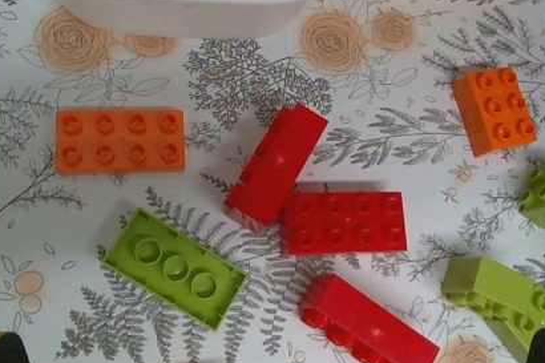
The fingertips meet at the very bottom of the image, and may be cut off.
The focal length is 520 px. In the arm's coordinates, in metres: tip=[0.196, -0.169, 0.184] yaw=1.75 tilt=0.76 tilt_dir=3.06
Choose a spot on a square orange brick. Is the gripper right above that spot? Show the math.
Square orange brick: at (489, 97)
Going straight down, the gripper lands at: (195, 328)
Gap right in the image ~ 0.166 m
Gap up in the image ~ 0.124 m
Image right, in the arm's axes = (cos(yaw), sin(yaw)) = (cos(1.75), sin(1.75)) = (-0.178, 0.984)
Image up, in the arm's axes = (-sin(yaw), cos(yaw)) = (-0.984, -0.178)
Move = gap right * image right + gap up * image up = 0.166 * (-0.178, 0.984) + 0.124 * (-0.984, -0.178) = (-0.152, 0.141) m
Target = tip + move = (0.196, -0.169) + (-0.152, 0.141) = (0.044, -0.028) m
Length of the move = sqrt((-0.152)**2 + 0.141**2) = 0.207 m
Lined up (within 0.02 m)? 0.207 >= 0.02, so no
